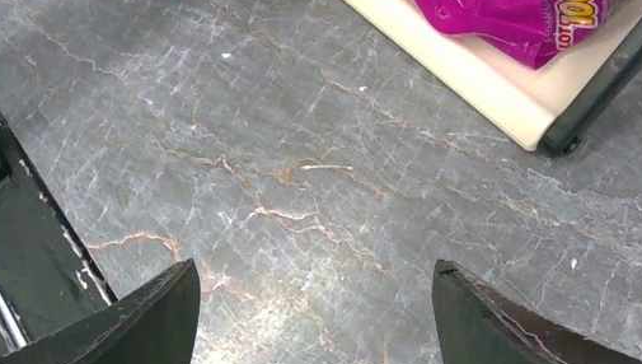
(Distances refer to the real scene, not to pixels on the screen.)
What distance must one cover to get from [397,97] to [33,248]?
0.884ft

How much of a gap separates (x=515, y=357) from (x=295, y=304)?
25.0 centimetres

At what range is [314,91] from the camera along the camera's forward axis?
375mm

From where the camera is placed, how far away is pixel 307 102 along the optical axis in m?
0.373

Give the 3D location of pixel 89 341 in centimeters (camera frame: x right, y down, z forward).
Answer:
(-3.8, 2.6, 8.8)

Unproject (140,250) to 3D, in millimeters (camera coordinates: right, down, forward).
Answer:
(-120, 45, 362)

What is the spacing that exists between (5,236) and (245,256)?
18.2 cm

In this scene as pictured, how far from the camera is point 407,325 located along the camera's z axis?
30.9 cm

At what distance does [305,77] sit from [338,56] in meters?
0.026

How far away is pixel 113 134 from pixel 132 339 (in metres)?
0.332

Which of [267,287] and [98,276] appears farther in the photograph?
[98,276]

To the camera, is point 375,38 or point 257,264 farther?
point 375,38

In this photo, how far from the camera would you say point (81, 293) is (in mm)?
359

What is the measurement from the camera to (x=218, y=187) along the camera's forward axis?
36.5 centimetres

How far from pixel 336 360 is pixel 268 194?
4.45 inches

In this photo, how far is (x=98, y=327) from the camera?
0.095m

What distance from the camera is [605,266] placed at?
0.297 meters

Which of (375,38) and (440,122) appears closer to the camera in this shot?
(440,122)

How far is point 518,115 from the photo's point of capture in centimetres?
31.4

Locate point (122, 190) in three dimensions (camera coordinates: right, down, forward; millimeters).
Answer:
(-138, 6, 381)

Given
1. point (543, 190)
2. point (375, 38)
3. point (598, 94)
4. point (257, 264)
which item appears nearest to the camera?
point (598, 94)

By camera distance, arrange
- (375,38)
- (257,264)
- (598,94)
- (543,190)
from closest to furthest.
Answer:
(598,94), (543,190), (257,264), (375,38)

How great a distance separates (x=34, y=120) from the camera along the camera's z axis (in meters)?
0.419
